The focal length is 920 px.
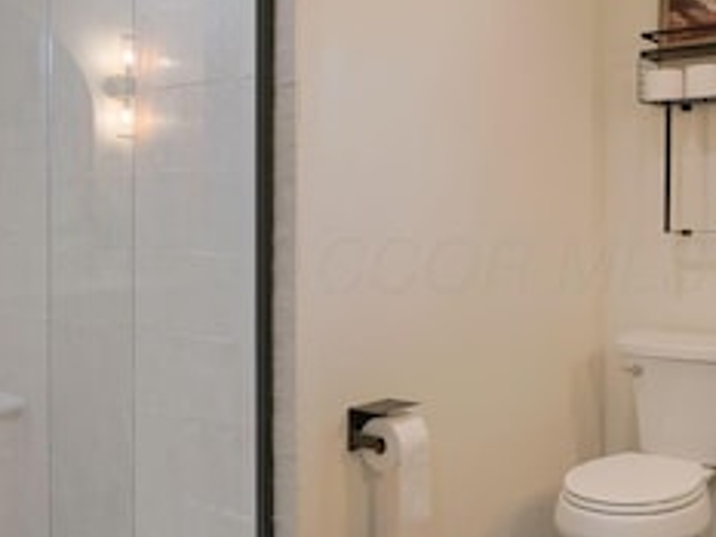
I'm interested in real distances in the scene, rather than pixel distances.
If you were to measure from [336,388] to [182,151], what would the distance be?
0.69 metres

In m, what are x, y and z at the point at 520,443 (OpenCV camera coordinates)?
(0.51, 0.54, 2.79)

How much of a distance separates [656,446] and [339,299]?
1159mm

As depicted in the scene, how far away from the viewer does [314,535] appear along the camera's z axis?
2131mm

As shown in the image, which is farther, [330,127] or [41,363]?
[41,363]

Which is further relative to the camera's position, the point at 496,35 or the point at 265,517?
the point at 496,35

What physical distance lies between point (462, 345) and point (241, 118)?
0.88m

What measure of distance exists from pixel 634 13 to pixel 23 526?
2493 mm

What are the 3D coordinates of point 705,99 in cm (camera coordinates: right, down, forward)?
(109, -53, 274)

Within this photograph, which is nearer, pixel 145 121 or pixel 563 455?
pixel 145 121

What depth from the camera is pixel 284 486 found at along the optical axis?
2.11m

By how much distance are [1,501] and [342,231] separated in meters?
1.43

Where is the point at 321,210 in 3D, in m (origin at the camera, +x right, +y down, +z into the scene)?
(-0.07, -0.13, 2.16)

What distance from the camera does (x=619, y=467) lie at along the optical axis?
96.5 inches

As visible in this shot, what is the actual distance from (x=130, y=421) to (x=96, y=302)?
32 cm

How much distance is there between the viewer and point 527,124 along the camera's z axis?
9.20ft

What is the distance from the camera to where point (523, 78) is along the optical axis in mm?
2792

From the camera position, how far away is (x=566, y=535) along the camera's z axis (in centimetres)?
231

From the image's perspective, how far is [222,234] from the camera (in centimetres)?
223

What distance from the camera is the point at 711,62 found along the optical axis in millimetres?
2709

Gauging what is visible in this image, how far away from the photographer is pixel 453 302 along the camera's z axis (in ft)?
8.36
